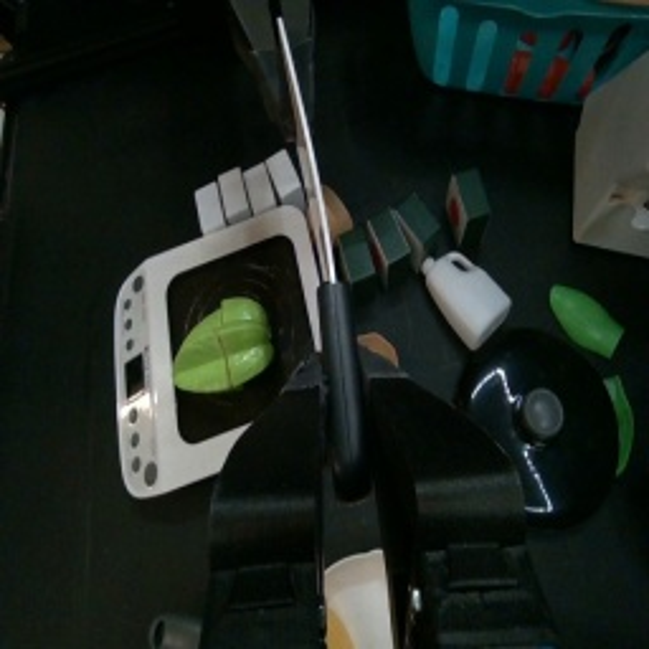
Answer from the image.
How wide must the gripper open to fit around the fruit at (224, 343), in cm? A rough figure will do. Answer in a sentence. Answer: I'd put it at 5 centimetres.
